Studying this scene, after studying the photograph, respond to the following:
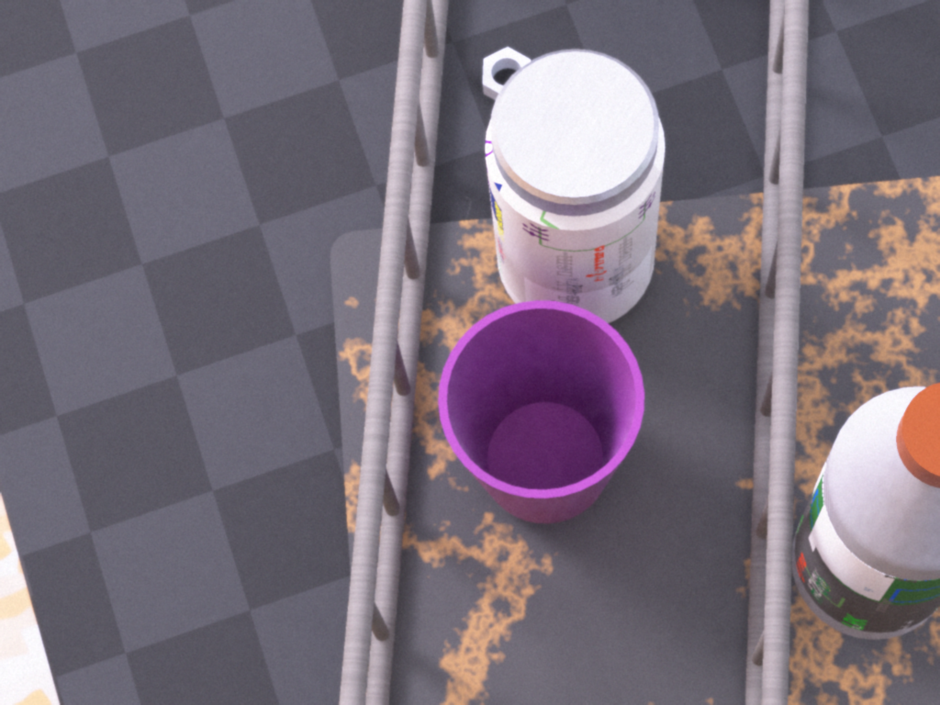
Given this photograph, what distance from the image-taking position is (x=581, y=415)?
836 millimetres

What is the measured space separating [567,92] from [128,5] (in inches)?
10.08

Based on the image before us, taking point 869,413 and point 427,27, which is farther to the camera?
point 427,27

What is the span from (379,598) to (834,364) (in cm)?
20.1

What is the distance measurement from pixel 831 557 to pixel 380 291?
0.18 m

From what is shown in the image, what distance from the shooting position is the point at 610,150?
725mm

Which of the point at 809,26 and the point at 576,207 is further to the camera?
the point at 809,26

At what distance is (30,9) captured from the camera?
2.980 feet

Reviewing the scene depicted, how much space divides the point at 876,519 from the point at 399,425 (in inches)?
8.77

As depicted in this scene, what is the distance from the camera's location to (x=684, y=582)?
81.8cm

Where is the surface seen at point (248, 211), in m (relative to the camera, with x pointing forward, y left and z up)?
(0.875, 0.091, 0.058)

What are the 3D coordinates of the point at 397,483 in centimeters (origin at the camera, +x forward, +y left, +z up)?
(82.5, 2.8, -5.1)

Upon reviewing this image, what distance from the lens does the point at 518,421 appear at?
836mm

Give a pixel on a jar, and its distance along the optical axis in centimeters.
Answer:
[576, 182], 72.2 centimeters

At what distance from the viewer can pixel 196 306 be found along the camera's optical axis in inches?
34.02

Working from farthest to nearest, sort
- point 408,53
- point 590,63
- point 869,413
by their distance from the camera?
1. point 408,53
2. point 590,63
3. point 869,413

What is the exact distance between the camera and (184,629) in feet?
2.71

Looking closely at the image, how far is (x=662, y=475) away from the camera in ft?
2.73
